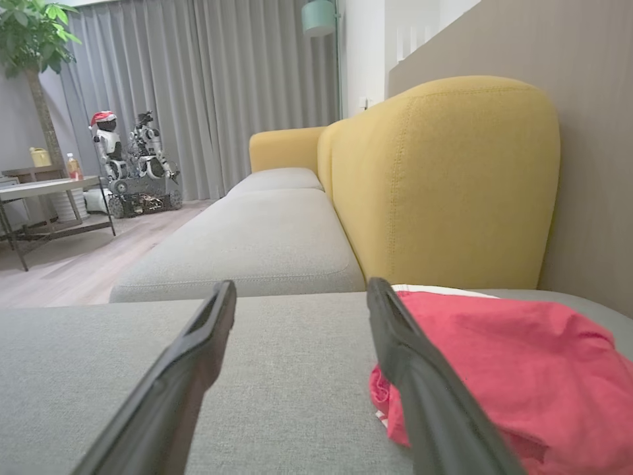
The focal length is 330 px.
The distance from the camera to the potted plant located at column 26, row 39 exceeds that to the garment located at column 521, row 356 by 7.6 feet.
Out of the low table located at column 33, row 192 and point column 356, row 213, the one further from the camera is the low table located at column 33, row 192.
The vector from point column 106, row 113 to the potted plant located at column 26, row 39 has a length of 3.0 feet.
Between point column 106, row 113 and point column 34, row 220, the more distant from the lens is point column 106, row 113.
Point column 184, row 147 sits 12.2 feet from the camera.
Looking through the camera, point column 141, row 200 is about 10.4 feet away.
